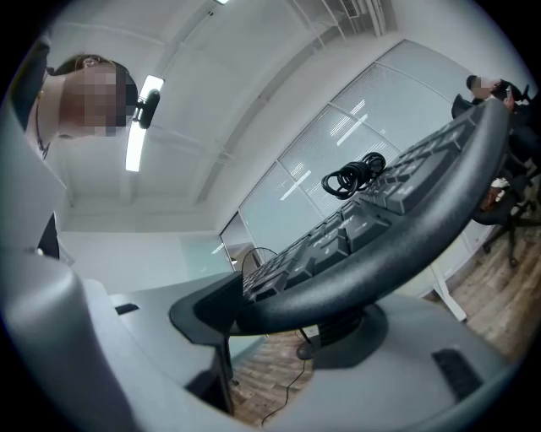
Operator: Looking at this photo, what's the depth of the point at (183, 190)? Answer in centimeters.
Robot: about 244.0 cm
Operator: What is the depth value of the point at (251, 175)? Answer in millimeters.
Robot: about 1994 mm
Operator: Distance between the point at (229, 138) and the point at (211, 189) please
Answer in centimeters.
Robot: about 126.5 cm
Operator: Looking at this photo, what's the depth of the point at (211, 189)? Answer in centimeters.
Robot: about 283.1 cm
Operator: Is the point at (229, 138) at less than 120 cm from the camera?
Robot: no
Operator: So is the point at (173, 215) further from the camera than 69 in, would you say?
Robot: yes
